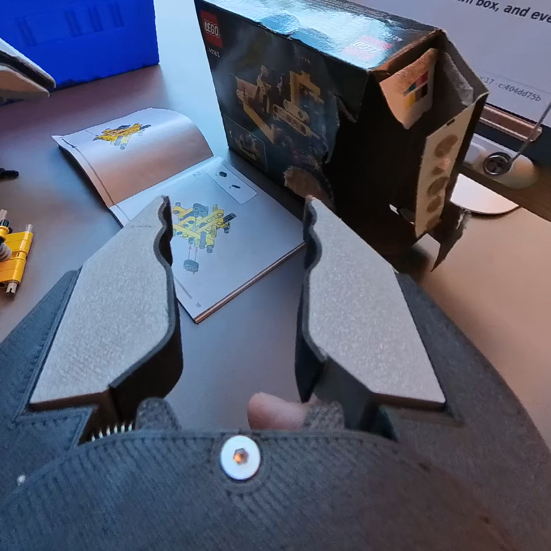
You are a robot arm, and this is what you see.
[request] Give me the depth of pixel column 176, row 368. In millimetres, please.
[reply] approx. 80 millimetres
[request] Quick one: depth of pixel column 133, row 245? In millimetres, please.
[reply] approx. 97 millimetres
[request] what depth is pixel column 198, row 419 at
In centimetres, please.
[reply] approx. 16.6 centimetres
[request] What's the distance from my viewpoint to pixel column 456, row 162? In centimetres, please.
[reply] approx. 14.8 centimetres
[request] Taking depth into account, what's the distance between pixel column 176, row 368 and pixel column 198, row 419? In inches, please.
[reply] approx. 3.9 inches
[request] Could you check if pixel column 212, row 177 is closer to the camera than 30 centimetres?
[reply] yes
